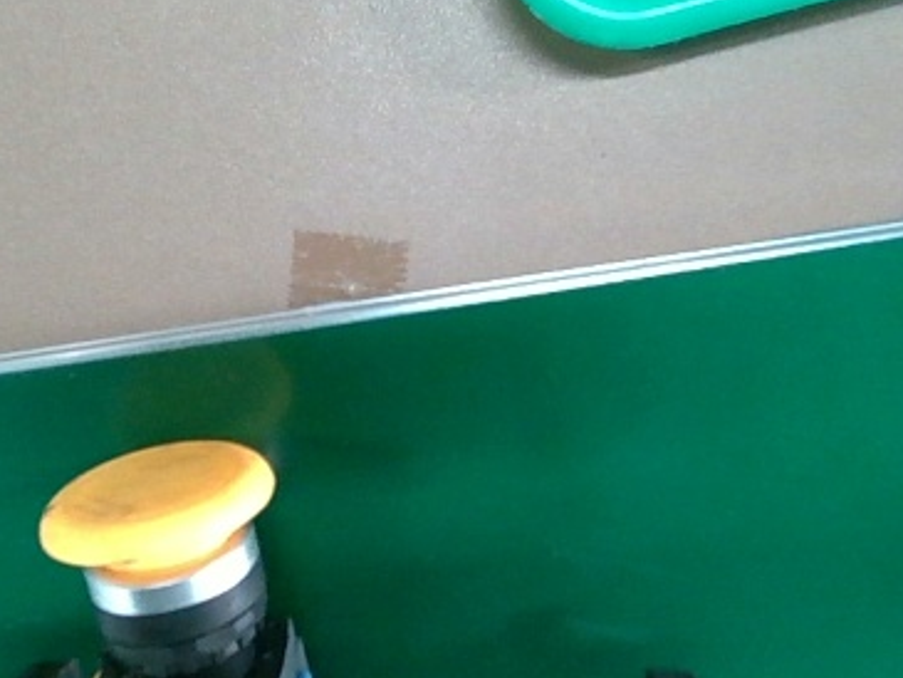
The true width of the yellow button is 1.5 inches.
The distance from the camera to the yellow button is 6.2 inches.
